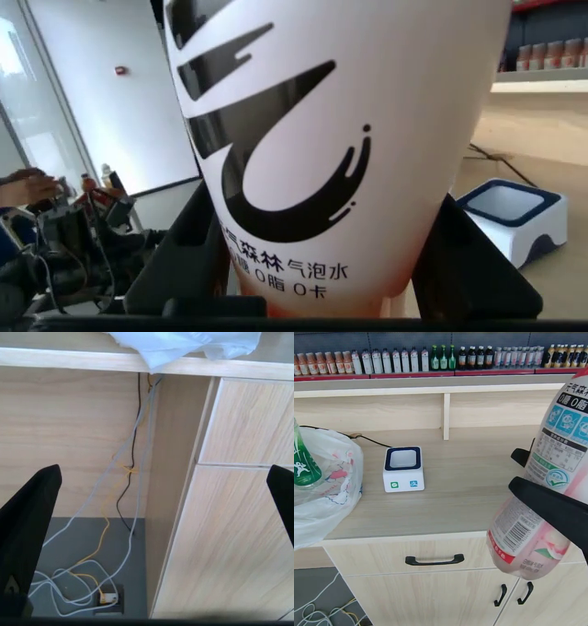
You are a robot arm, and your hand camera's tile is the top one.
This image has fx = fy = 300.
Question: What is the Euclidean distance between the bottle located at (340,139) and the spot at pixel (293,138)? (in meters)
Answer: 0.009m

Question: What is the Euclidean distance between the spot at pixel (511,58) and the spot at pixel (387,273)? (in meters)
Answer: 2.420m

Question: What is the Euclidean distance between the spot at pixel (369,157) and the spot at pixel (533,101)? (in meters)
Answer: 0.756m

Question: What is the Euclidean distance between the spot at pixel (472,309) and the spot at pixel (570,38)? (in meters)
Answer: 2.410m

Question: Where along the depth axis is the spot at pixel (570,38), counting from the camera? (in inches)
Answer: 67.4in

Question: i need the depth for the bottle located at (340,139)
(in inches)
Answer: 2.1in

